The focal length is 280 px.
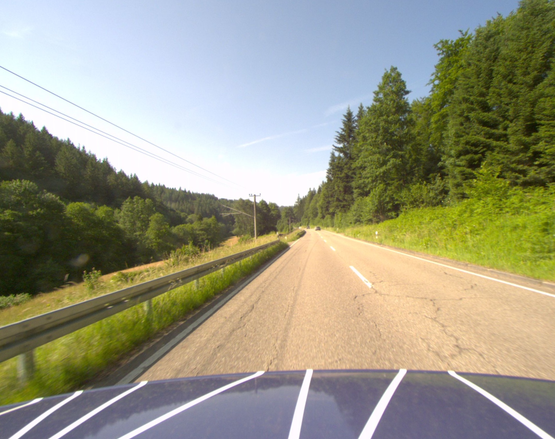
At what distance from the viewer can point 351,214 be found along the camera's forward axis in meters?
60.7

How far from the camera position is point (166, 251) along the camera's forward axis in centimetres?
7427

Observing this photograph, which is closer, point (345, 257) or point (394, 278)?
point (394, 278)

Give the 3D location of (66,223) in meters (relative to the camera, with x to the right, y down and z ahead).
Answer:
(-42.92, 1.06, 63.16)

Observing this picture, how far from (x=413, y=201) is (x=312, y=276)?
33.4m

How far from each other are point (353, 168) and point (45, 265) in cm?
6441

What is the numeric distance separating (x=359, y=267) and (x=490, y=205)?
8.51 m

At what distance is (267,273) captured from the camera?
10.7 m

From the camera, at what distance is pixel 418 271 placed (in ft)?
30.2

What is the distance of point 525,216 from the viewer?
33.0ft

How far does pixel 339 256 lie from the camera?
1525cm

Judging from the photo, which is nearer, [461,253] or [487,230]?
[461,253]

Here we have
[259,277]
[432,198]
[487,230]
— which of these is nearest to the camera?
[259,277]

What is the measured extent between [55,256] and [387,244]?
66.8 meters

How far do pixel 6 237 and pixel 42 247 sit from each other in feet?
16.9

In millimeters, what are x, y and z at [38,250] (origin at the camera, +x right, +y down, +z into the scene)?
(-44524, 5972, 58315)

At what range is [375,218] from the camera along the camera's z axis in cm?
4914

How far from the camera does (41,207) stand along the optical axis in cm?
6365

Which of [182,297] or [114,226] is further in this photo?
[114,226]

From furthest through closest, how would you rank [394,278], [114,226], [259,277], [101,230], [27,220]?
[114,226], [101,230], [27,220], [259,277], [394,278]

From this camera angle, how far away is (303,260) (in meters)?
14.2

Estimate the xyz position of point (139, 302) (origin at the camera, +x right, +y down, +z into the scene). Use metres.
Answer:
(-2.20, 1.37, 4.78)

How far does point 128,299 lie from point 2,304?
148 feet
